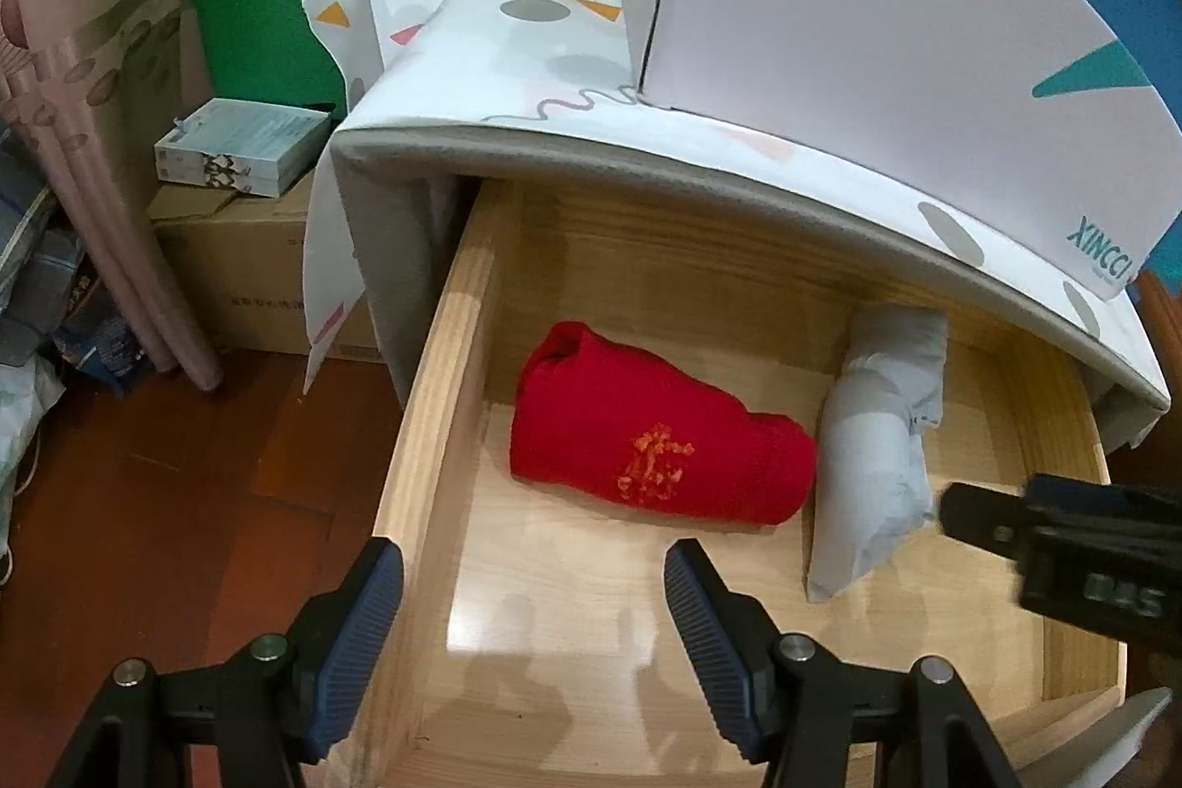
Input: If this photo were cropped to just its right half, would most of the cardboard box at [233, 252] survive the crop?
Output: no
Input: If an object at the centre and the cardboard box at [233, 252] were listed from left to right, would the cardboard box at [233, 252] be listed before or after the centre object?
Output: before
